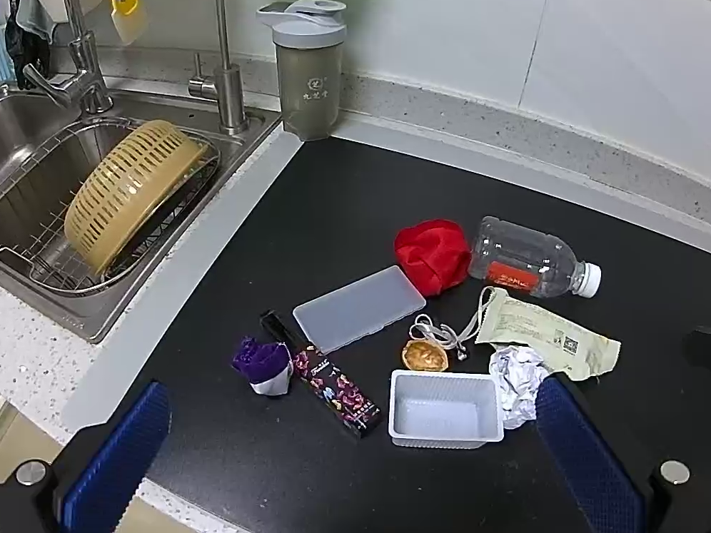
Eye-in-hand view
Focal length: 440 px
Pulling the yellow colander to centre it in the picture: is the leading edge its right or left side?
right

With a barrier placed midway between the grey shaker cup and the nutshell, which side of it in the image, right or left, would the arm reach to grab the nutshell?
right

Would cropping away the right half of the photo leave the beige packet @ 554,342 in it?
no

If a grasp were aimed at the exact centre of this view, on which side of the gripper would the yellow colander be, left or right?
left

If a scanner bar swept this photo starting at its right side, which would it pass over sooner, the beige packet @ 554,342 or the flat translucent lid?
the beige packet

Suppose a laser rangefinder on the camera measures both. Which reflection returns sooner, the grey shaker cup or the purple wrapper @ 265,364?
the purple wrapper

